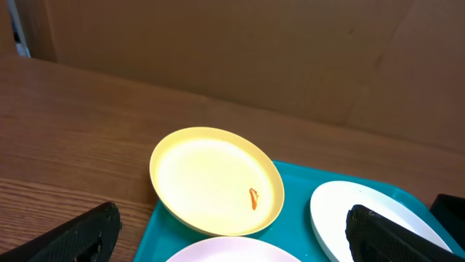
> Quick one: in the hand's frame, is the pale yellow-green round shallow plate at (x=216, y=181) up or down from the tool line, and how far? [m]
Down: 0.139 meters.
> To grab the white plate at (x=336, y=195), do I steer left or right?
Right.
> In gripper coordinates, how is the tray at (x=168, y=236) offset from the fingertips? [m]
Left: 0.070 meters, down: 0.144 meters and forward: 0.110 meters.
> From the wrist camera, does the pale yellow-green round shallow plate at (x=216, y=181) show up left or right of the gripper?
Left.
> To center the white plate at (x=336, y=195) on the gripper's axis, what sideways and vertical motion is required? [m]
Right: 0.160 meters and down: 0.175 meters.
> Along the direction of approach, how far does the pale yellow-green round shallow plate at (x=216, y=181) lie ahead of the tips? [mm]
199 millimeters.
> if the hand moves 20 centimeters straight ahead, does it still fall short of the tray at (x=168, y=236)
Nope.
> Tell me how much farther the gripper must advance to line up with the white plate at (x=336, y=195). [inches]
8.3 inches.
